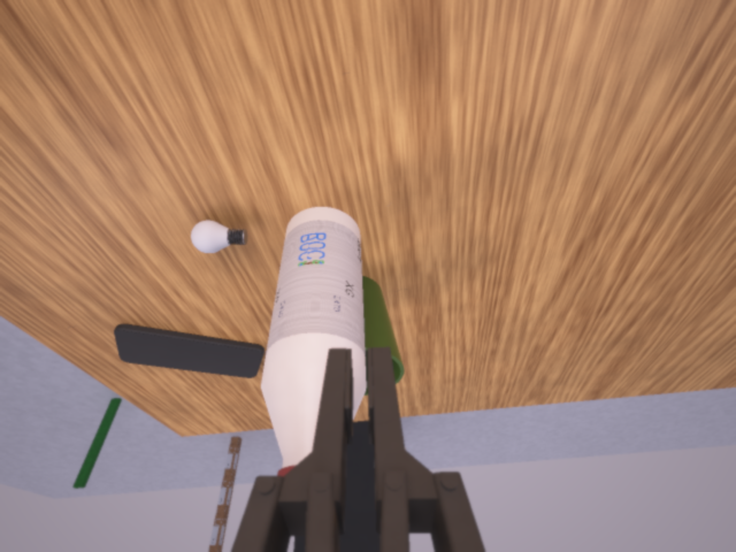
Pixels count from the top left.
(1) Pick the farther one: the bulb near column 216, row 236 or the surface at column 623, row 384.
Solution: the surface at column 623, row 384
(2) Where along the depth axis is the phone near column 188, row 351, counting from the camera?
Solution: approximately 39.2 centimetres
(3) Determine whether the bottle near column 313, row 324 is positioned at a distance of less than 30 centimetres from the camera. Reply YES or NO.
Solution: YES
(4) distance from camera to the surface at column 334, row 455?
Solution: approximately 10.9 centimetres
